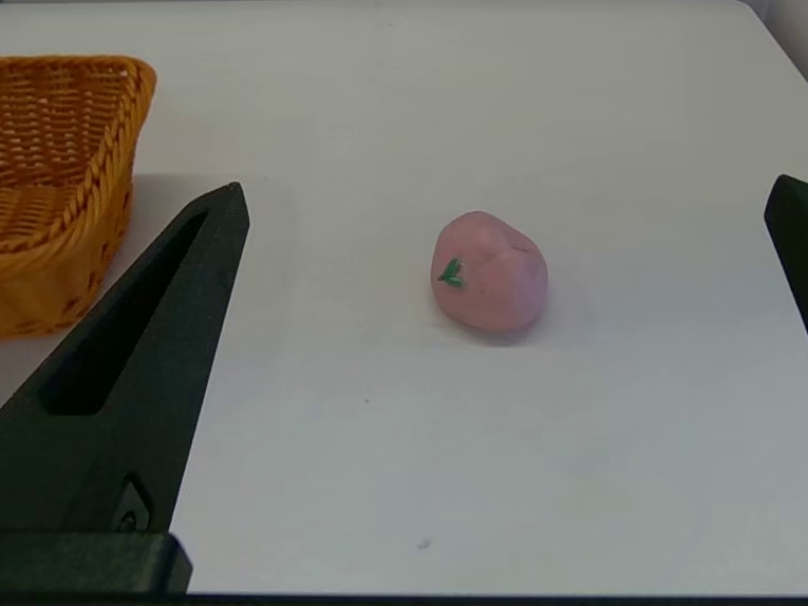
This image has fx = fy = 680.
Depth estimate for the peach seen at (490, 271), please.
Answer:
30.7 centimeters
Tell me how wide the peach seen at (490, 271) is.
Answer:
5.9 centimeters
